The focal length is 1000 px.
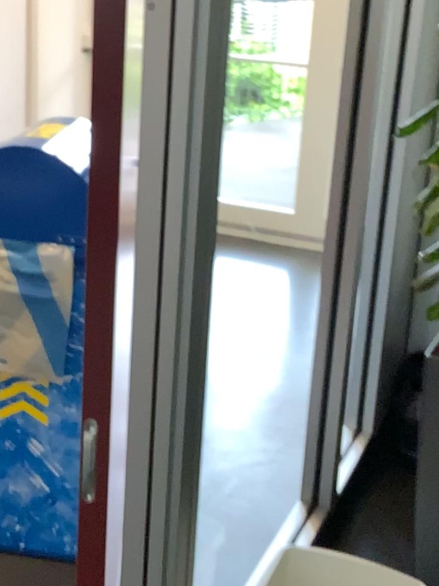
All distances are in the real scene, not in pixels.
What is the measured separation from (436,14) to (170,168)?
157 centimetres

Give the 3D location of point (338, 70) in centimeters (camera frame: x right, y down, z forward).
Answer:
(29, -54, 241)

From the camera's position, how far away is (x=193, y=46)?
134 cm

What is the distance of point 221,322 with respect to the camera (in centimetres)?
301

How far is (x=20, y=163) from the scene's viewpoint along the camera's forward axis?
2337 millimetres

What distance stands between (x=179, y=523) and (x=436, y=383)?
731 mm

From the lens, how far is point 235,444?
10.1 ft

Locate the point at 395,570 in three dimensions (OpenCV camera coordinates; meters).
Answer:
(0.39, 0.61, 2.29)

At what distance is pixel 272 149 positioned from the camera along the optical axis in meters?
2.55

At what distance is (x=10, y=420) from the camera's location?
2483 millimetres

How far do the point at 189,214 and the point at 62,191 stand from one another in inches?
36.8

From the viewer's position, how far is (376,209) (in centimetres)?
253

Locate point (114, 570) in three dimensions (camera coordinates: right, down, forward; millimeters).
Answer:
(-175, 458, 1696)

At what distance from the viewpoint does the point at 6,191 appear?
2304 mm

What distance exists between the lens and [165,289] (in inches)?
59.3
